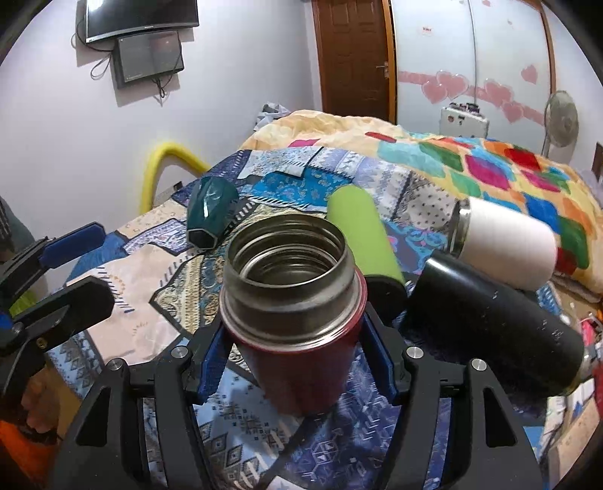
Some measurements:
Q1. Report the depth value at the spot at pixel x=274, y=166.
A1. The camera is 60.8 centimetres from the spot at pixel x=274, y=166.

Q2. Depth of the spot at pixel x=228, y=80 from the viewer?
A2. The camera is 129.1 centimetres from the spot at pixel x=228, y=80.

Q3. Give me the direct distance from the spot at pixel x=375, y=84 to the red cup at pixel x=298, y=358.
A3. About 279.1 centimetres apart.

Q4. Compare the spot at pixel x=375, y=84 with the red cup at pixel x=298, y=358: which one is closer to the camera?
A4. The red cup at pixel x=298, y=358, it seems.

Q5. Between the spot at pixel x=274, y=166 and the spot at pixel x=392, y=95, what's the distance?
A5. I get 166.3 centimetres.

